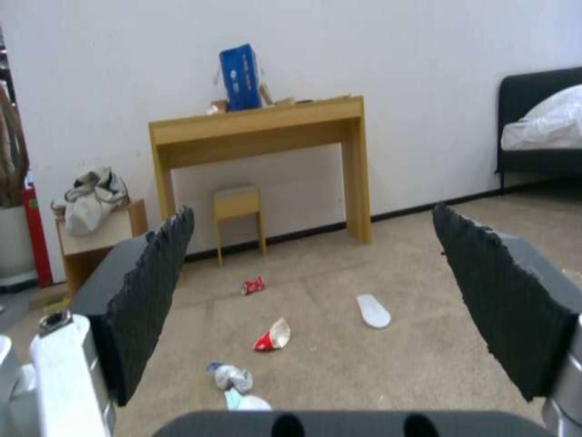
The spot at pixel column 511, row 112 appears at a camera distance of 269 cm.
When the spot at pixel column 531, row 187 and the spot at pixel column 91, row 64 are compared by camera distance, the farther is the spot at pixel column 531, row 187.
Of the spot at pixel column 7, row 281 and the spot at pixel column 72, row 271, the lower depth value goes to the spot at pixel column 72, row 271.
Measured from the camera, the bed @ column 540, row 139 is 242 cm away.
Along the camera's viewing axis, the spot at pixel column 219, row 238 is 210 cm out.
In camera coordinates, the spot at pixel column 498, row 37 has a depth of 264 cm.
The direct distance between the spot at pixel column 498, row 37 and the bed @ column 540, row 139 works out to 79 cm.
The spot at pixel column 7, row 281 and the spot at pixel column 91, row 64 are 136 cm apart.
